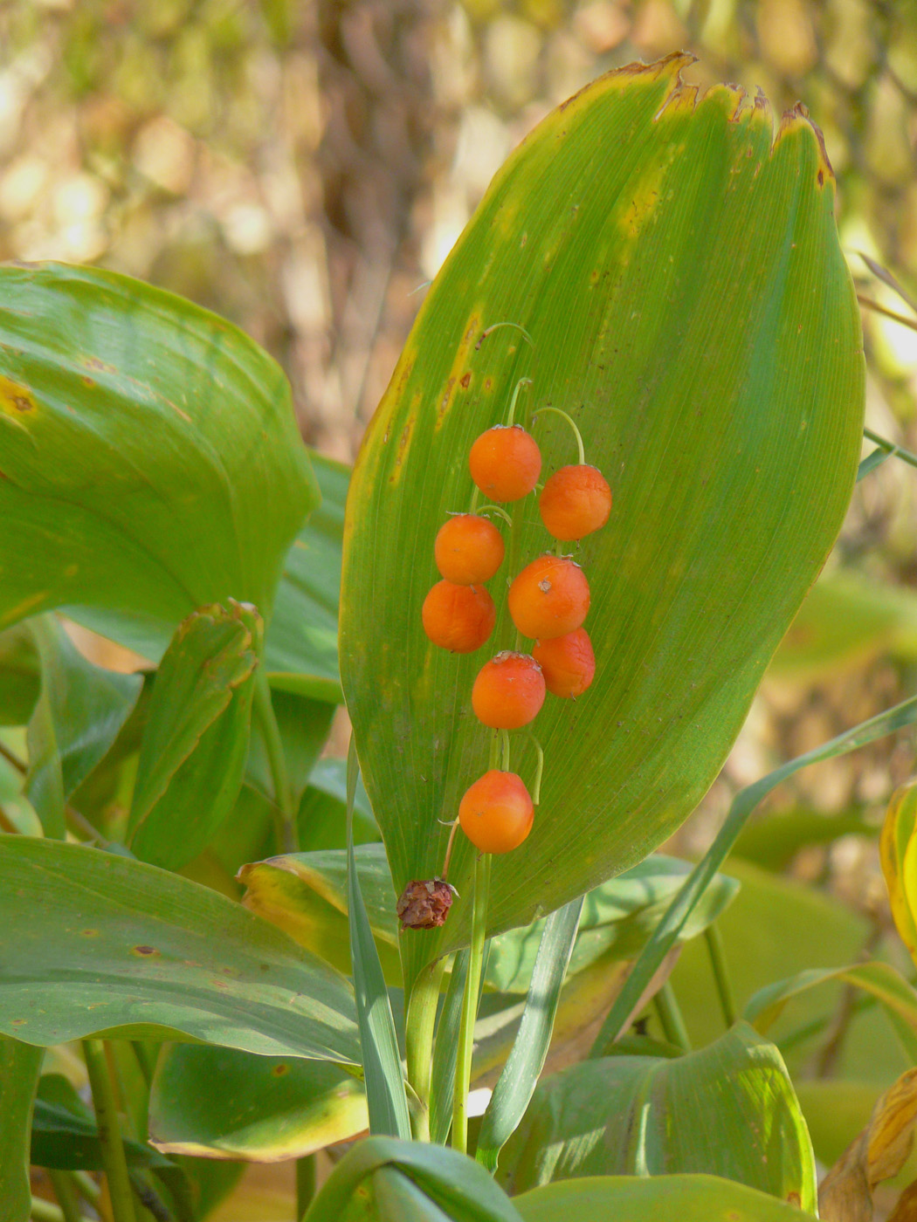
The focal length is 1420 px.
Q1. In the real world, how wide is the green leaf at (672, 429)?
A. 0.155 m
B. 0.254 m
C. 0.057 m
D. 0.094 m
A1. C. 0.057 m

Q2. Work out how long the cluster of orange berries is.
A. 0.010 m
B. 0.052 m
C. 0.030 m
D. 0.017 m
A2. B. 0.052 m

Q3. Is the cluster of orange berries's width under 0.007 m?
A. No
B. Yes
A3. A. No

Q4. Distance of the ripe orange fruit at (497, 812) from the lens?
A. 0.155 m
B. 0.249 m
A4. A. 0.155 m

